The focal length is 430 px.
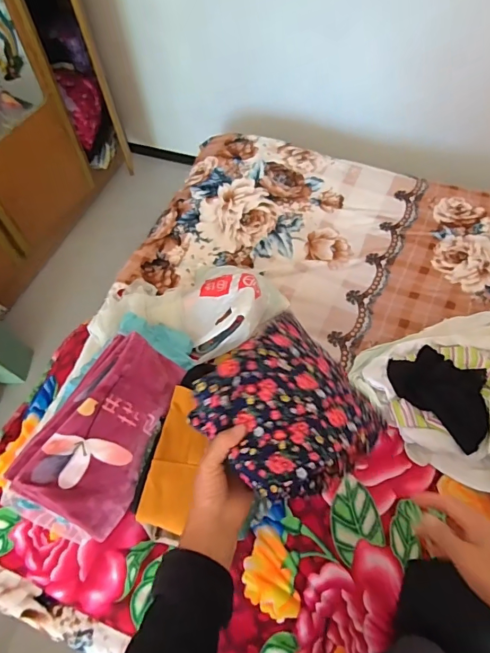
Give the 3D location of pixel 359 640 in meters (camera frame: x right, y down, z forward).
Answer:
(0.207, 0.567, 0.780)

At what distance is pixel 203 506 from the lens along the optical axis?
44.6cm

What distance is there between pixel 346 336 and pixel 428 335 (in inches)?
7.88

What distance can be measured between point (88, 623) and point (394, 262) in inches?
44.94

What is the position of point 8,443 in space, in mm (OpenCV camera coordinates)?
(-477, 236, 864)

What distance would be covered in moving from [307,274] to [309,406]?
776 mm

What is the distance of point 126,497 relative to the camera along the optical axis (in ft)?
2.533

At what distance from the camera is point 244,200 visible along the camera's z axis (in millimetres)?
1328

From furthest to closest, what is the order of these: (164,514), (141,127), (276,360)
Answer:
1. (141,127)
2. (164,514)
3. (276,360)

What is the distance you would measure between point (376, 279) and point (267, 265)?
31.1 centimetres

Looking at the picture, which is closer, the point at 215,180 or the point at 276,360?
the point at 276,360

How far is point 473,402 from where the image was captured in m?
0.881

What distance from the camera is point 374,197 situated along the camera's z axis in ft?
4.433

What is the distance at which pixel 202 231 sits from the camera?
4.160ft

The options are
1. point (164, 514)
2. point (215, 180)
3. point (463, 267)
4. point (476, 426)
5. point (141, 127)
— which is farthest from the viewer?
point (141, 127)

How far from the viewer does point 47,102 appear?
1483 millimetres

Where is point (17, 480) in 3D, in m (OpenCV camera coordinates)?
(-0.390, 0.264, 0.736)

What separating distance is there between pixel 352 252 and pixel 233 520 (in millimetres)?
970

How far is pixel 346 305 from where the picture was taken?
1167 mm

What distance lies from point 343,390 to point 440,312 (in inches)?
30.36

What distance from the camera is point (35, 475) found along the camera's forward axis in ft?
2.427

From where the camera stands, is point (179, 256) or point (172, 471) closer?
point (172, 471)

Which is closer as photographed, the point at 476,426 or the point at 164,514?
the point at 164,514
